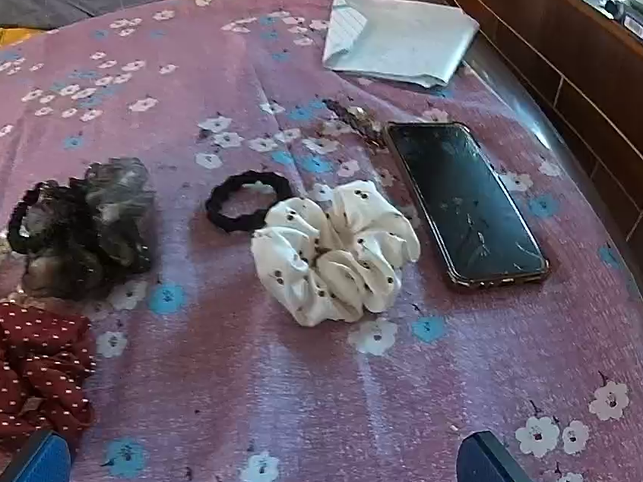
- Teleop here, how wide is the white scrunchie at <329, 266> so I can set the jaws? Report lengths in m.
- Looks like 0.065 m.
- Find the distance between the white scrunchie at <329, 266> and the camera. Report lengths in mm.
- Close to 251 mm.
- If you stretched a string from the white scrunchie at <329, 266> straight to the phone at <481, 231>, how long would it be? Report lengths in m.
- Looks like 0.113 m.
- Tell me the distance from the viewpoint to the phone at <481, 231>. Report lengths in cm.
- Roughly 28.0 cm from the viewpoint.
